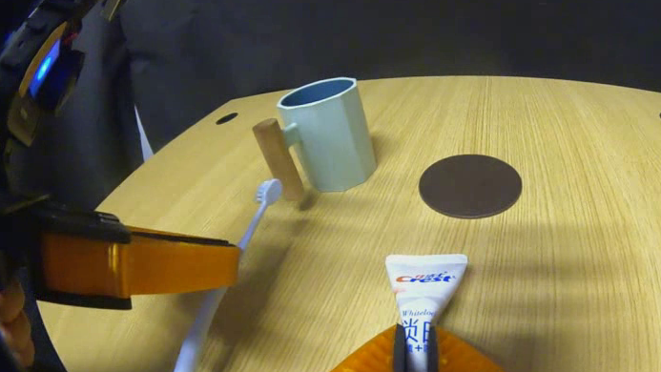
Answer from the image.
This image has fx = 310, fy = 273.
> Would you say the cup at (326, 132) or the toothbrush at (194, 348) is farther from the camera?
The cup
> Would you say pixel (311, 212) or pixel (212, 33) is farther from the camera?
Pixel (212, 33)
> Would you say pixel (243, 346) or the coaster at (469, 186) is farther from the camera?
The coaster at (469, 186)
> Would you say pixel (354, 117) or pixel (192, 122) is farther from the camera?
Pixel (192, 122)
